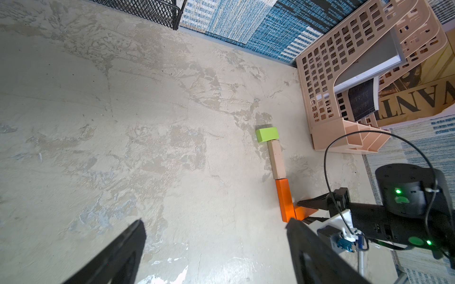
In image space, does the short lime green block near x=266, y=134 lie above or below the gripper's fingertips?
above
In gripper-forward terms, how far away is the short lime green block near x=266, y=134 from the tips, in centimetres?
28.8 centimetres
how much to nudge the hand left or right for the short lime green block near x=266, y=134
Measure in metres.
0.106 metres right
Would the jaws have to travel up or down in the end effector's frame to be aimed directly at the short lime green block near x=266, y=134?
down
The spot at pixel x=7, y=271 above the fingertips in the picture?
no
